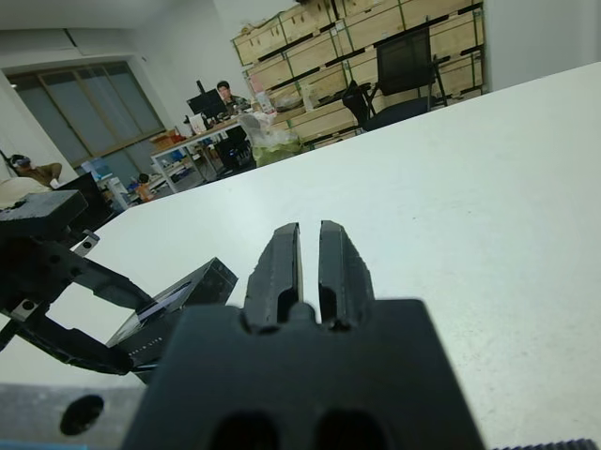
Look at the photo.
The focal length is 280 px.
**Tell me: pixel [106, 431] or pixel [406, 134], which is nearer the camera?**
pixel [106, 431]

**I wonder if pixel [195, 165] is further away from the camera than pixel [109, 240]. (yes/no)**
Yes

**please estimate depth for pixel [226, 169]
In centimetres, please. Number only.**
364.9

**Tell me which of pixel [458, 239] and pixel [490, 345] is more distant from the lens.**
pixel [458, 239]

